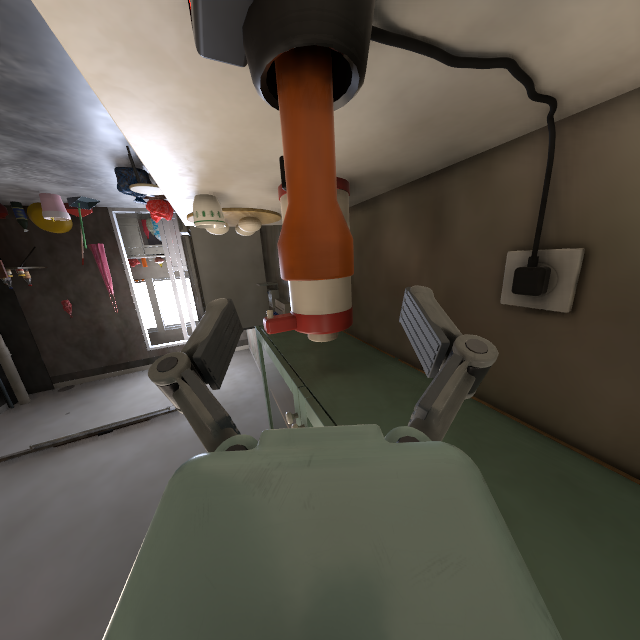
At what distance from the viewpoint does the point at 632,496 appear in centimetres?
26.4

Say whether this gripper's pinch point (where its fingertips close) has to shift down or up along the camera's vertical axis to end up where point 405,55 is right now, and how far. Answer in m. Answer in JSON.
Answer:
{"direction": "up", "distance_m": 0.201}

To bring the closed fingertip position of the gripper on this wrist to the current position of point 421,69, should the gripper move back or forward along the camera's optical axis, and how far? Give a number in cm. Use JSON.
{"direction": "forward", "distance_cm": 5.9}

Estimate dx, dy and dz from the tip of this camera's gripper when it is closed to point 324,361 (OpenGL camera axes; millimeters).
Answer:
(13, -125, -519)

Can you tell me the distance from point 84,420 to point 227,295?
2.814 metres

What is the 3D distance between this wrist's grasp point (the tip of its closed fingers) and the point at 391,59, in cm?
21.4

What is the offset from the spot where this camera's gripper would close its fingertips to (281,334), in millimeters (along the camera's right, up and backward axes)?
(-153, -64, -781)

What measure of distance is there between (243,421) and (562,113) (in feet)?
9.994

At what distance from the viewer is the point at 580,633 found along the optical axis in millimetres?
174

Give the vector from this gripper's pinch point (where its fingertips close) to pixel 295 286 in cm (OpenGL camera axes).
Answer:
(-5.4, 6.8, -37.7)

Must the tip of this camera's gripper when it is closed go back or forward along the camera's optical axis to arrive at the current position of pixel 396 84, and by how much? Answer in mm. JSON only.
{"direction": "forward", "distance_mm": 75}

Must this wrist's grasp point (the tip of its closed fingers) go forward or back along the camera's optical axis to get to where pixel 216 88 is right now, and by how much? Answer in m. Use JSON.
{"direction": "forward", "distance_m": 0.065}

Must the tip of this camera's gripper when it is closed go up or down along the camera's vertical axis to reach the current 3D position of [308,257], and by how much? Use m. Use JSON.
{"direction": "up", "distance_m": 0.032}

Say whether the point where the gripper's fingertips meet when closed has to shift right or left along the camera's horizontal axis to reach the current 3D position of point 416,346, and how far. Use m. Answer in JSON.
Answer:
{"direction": "right", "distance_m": 0.050}

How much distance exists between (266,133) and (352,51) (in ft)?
0.650

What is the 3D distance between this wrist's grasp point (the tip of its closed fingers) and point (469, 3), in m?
0.215

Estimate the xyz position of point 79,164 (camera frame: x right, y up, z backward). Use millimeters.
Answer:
(-2194, 1418, -2099)

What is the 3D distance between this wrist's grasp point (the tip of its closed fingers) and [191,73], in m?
0.221

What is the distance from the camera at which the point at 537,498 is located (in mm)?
268

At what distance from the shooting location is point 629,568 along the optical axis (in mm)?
207
